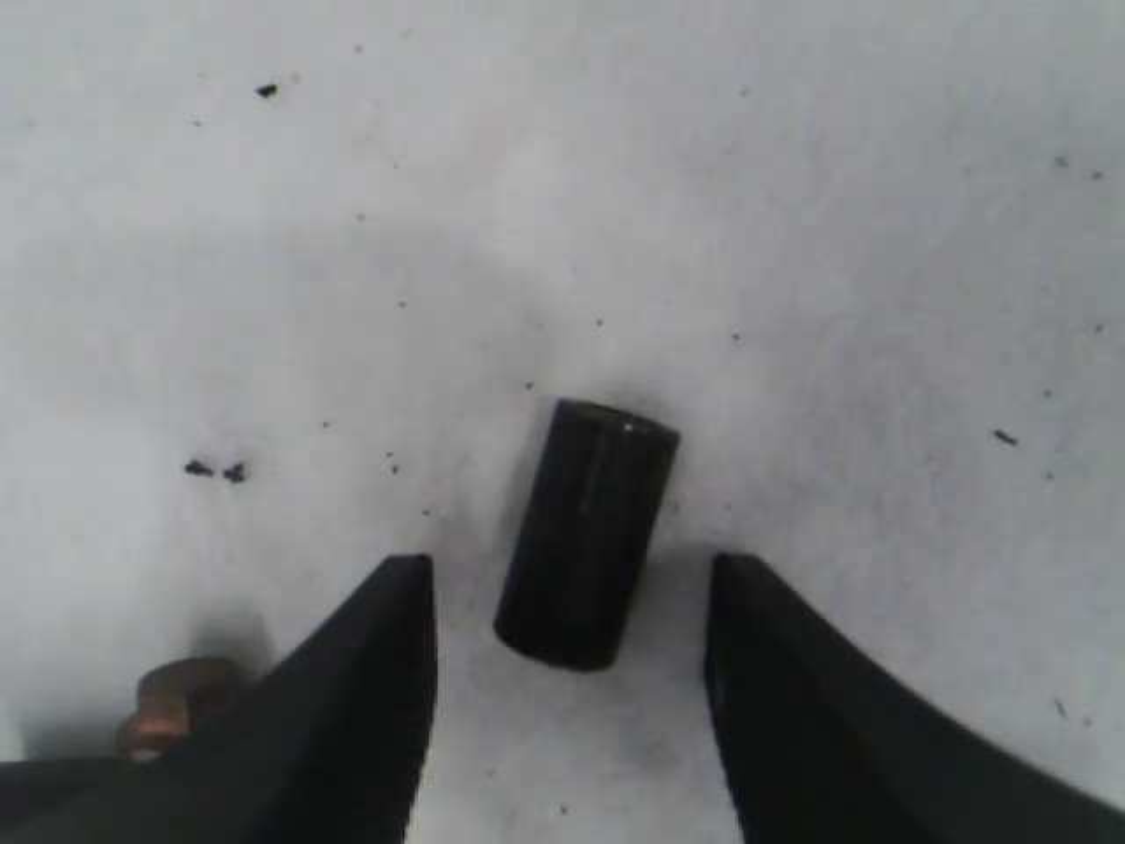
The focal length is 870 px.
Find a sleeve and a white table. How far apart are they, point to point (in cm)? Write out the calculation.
Sleeve: pixel (584, 533), depth ≈ 11.2 cm
White table: pixel (844, 211), depth ≈ 11.9 cm
Difference in the image plane ≈ 5.6 cm
Depth difference = 11.9 - 11.2 = 0.7 cm
Distance = √(difference in the image plane² + depth difference²) = √(5.6² + 0.7²) = 5.6 cm
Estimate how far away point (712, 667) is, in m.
0.116
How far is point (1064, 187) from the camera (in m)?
0.114
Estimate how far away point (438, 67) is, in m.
0.130
